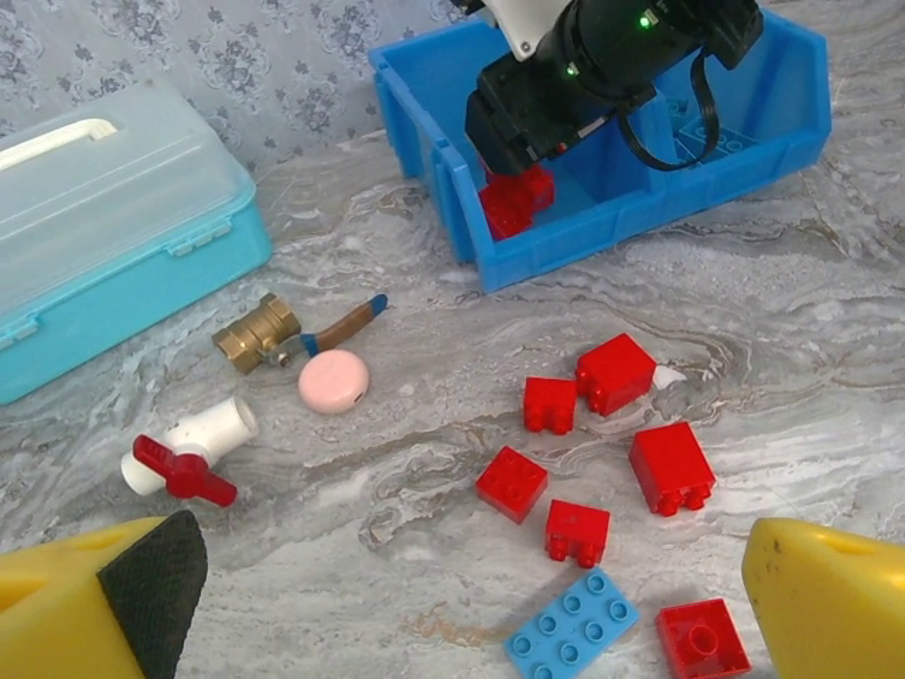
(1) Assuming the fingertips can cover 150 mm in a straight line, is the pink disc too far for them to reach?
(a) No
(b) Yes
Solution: b
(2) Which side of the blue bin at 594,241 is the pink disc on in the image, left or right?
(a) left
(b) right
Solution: a
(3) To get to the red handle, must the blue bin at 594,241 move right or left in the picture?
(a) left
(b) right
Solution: a
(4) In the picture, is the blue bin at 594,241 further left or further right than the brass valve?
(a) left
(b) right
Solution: b
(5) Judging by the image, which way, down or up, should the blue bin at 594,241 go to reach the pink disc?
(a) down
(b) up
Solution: a
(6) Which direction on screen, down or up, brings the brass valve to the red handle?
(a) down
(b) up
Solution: a
